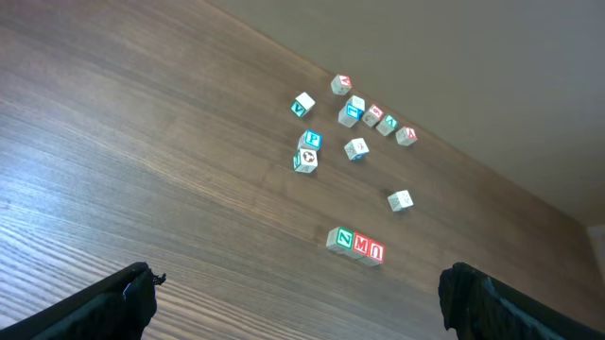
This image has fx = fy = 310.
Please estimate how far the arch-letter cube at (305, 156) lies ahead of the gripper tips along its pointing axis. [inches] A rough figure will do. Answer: 16 in
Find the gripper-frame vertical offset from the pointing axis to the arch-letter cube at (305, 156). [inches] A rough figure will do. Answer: down by 5 in
